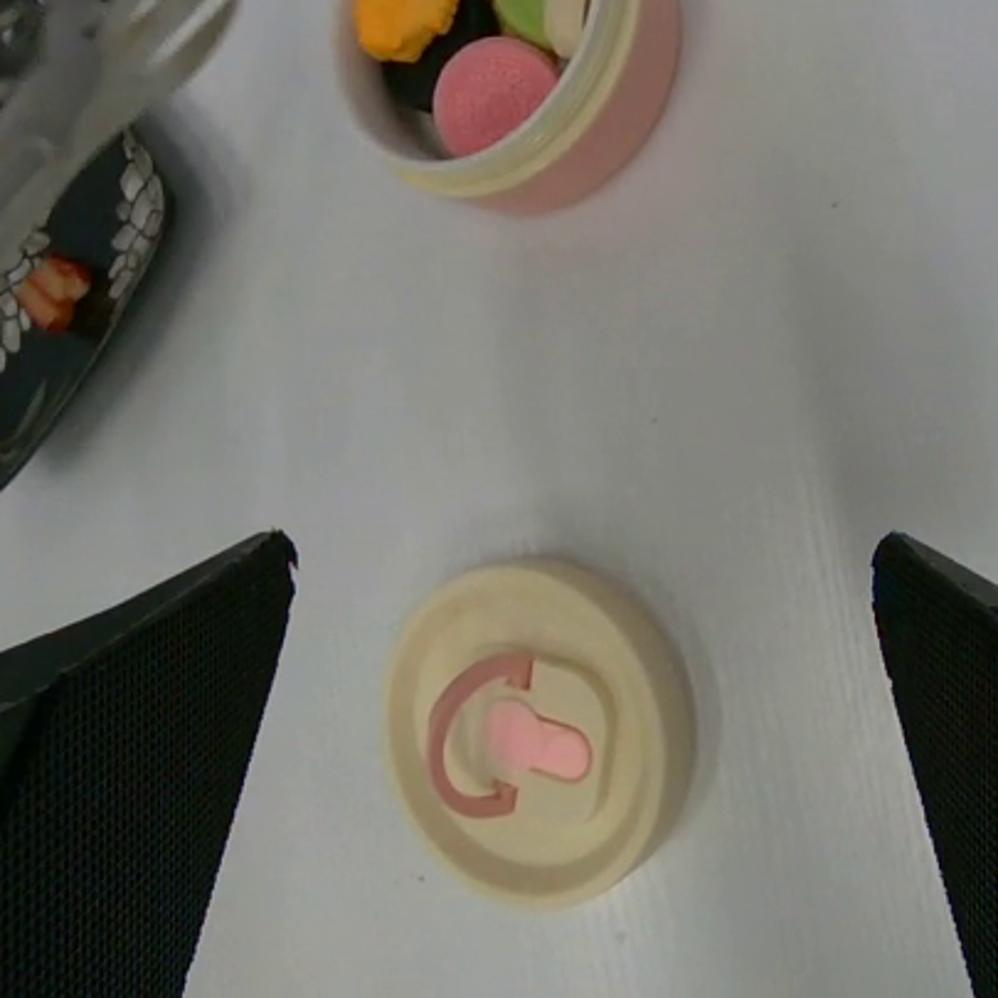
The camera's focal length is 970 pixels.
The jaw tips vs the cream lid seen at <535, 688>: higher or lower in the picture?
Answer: higher
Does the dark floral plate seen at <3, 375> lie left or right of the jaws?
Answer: left
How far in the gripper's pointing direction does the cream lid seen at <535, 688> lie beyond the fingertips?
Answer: 57 mm
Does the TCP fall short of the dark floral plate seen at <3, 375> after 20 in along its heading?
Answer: no
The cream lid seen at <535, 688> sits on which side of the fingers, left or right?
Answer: left
